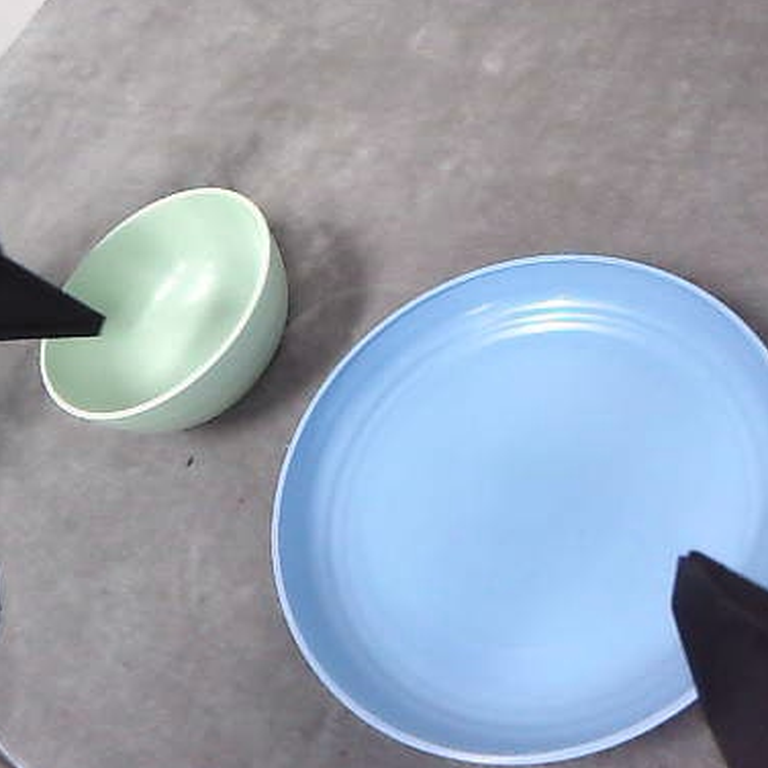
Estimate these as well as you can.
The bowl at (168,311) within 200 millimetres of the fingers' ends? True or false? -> False
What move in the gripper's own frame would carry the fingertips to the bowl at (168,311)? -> 95 millimetres to the left; 90 millimetres down; 394 millimetres forward
